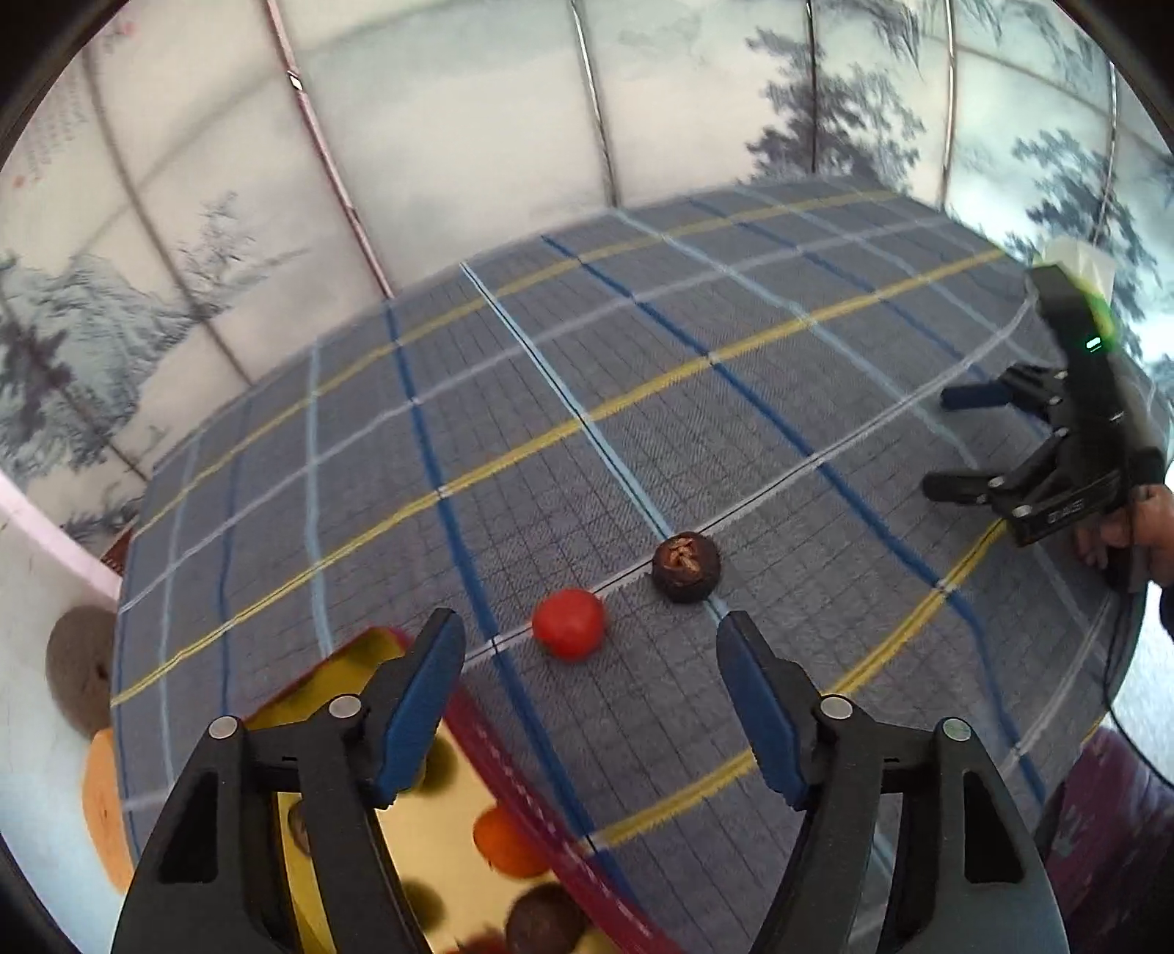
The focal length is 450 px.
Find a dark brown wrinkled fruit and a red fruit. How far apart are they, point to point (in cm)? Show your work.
Dark brown wrinkled fruit: pixel (687, 567), depth ≈ 20.3 cm
Red fruit: pixel (569, 624), depth ≈ 19.1 cm
Offset across the image ≈ 5.8 cm
Depth offset = 20.3 − 19.1 = 1.2 cm
Distance = √(offset across the image² + depth offset²) = √(5.8² + 1.2²) = 5.9 cm
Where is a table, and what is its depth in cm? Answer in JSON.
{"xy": [734, 412], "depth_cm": 27.9}
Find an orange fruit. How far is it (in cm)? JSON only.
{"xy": [507, 845], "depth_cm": 13.1}
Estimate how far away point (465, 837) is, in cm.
16.1
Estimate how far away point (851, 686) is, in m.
0.172
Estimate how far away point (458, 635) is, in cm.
10.6
